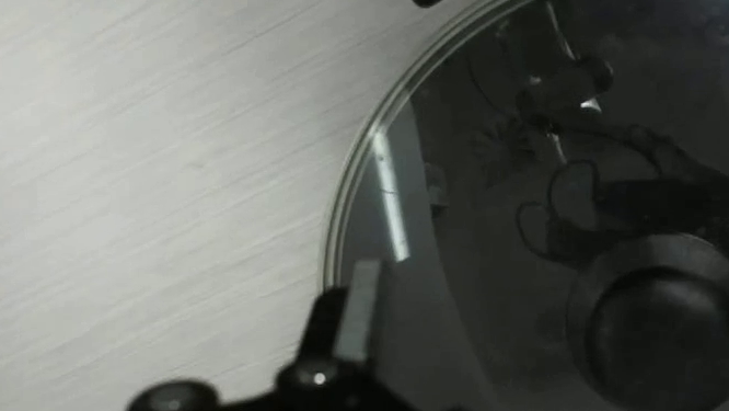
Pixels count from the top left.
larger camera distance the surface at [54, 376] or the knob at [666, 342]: The surface at [54, 376].
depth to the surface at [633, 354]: 23.0 centimeters.
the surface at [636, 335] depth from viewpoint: 22.9 centimeters.
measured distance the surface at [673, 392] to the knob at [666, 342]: 1.5 centimeters.
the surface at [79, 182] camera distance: 49.2 centimeters.
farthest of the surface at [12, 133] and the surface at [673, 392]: The surface at [12, 133].
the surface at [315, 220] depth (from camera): 44.2 centimeters.
